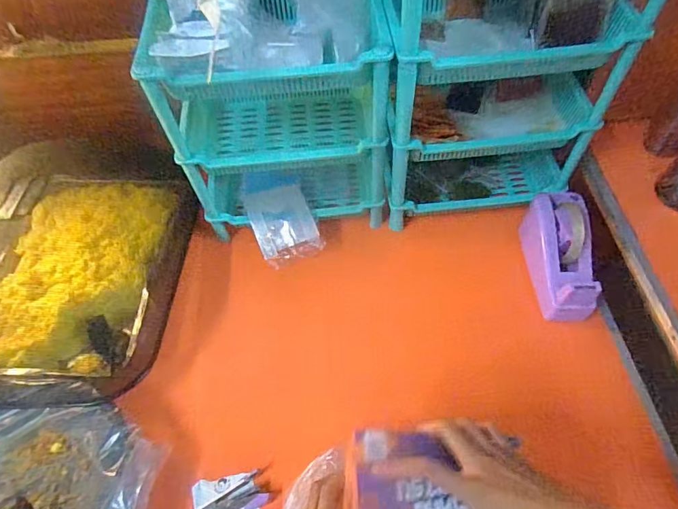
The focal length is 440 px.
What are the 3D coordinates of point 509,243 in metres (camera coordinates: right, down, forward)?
(0.299, -0.018, 0.759)

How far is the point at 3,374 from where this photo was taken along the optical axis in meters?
0.619

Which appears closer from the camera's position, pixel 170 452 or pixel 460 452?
pixel 460 452

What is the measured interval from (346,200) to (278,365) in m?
0.332

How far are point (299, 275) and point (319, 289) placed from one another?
0.041 metres

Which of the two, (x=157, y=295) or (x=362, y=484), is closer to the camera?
(x=362, y=484)

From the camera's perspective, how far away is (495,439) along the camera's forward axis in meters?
0.405

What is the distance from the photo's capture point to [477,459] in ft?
1.272

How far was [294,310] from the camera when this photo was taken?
2.347 feet

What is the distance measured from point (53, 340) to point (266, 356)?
30.9cm

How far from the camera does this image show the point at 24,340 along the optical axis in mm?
644

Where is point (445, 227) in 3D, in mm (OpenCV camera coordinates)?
(194, -48, 791)

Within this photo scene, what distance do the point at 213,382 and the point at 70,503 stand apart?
8.45 inches

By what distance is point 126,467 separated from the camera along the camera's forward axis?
53.3 centimetres

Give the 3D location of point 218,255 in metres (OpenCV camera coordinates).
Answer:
(-0.207, 0.002, 0.763)

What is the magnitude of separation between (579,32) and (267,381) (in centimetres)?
64.0

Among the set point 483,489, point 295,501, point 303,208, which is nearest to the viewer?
point 483,489

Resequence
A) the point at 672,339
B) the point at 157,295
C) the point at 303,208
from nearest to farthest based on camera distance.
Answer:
the point at 672,339 < the point at 157,295 < the point at 303,208

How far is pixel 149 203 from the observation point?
79.6 centimetres

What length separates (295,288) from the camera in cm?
73.1

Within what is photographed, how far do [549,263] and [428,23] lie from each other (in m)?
0.397

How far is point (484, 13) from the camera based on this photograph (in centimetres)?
63.1

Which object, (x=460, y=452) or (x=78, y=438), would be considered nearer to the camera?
(x=460, y=452)
